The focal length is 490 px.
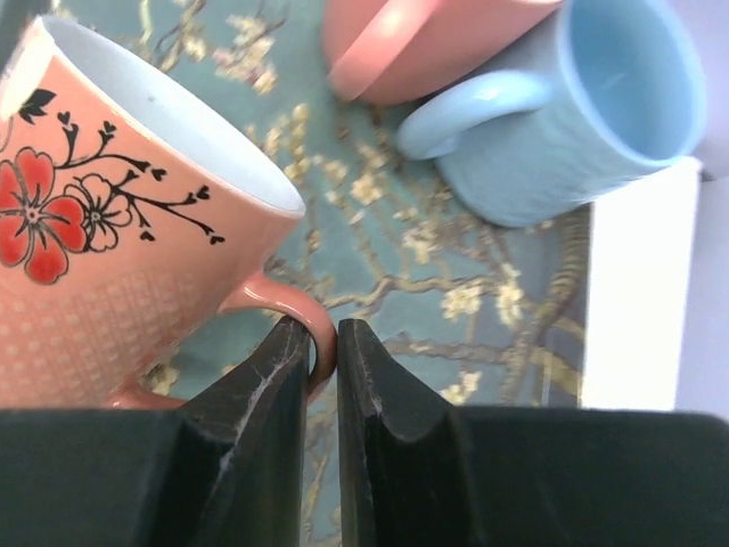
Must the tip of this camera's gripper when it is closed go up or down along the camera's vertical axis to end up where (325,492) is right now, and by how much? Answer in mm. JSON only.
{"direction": "down", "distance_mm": 78}

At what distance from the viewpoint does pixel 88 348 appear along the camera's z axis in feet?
0.35

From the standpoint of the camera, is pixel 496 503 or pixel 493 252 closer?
pixel 496 503

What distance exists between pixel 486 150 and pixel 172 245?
0.17 metres

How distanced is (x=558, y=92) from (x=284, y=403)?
0.565 ft

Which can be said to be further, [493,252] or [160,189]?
[493,252]

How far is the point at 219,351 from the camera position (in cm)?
20.2

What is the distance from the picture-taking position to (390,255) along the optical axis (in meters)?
0.24

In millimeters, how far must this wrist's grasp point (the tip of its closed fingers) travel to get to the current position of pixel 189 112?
82

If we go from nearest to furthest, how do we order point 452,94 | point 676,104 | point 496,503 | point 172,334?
point 496,503 → point 172,334 → point 452,94 → point 676,104

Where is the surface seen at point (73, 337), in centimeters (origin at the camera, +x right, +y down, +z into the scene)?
(-6.5, 1.4, 10.5)

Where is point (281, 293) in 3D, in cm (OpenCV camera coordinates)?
(-2.2, 0.5, 12.9)

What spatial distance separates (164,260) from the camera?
10.3 cm

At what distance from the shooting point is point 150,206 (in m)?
0.10

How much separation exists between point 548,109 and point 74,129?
0.581ft

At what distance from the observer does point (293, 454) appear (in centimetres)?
10.0

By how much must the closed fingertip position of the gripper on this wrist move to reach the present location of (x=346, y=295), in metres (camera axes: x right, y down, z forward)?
(0.004, -0.007, 0.082)

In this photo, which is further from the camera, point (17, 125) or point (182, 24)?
point (182, 24)

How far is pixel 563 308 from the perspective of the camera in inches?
11.45

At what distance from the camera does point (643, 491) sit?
32 mm

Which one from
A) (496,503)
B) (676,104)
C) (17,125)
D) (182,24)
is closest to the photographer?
(496,503)

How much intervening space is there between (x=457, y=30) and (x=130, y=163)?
13.6 centimetres

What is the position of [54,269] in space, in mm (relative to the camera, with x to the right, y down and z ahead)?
(-65, -1, 98)

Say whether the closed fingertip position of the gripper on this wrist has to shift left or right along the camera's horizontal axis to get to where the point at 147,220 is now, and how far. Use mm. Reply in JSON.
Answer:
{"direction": "left", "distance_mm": 31}

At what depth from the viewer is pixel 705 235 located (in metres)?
0.41

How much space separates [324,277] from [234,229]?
12.3 centimetres

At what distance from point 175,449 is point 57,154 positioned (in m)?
0.08
